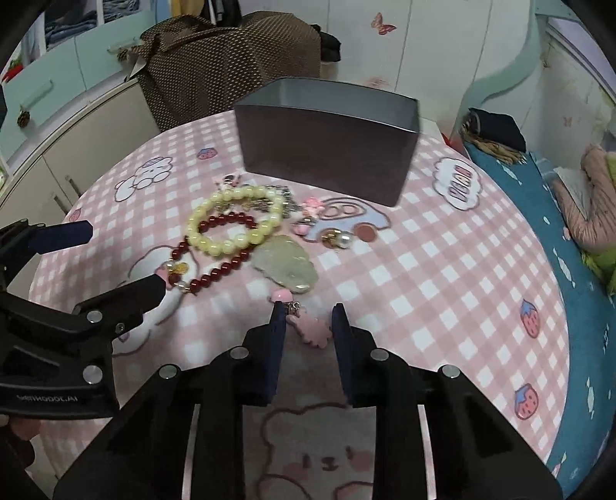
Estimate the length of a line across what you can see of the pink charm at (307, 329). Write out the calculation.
True size ≈ 1.3 cm
Edge pixels: (301, 335), (319, 320)
Size in pixels = sqrt((319 - 301)^2 + (335 - 320)^2) = 23 px
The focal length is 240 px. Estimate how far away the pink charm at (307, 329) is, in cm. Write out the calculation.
Depth = focal length * true size / size in pixels = 240 * 1.3 / 23 = 13.6 cm
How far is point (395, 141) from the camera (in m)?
0.136
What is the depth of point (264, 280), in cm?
14.3
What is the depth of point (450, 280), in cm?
14.2
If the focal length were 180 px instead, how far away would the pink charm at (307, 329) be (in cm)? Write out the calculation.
Depth = focal length * true size / size in pixels = 180 * 1.3 / 23 = 10.2 cm
